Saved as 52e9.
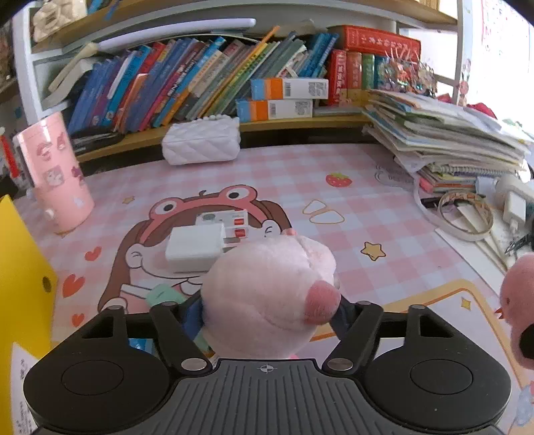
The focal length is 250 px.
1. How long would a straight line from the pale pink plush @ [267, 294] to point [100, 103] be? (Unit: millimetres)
561 mm.
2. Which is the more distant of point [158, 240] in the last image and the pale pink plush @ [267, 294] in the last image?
Point [158, 240] in the last image.
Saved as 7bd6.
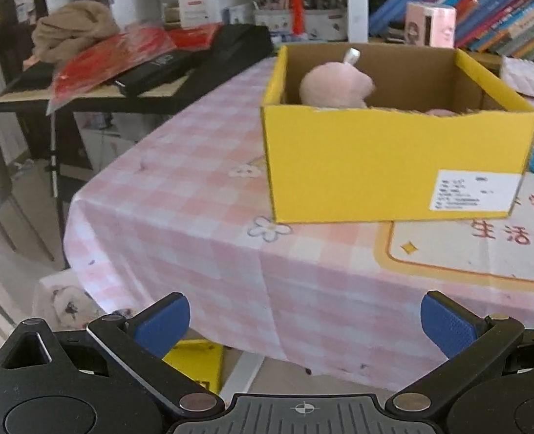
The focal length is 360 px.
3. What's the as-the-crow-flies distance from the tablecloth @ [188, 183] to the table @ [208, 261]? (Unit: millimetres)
103 mm.
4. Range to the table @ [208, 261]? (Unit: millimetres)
360 mm.
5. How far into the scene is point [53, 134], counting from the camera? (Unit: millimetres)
1183 mm.
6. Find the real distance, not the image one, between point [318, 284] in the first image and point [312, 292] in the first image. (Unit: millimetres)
4 mm.
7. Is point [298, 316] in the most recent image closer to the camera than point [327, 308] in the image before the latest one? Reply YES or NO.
NO.
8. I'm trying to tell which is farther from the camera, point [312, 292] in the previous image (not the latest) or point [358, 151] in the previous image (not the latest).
Point [358, 151] in the previous image (not the latest).
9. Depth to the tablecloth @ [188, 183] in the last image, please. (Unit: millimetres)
412 mm.
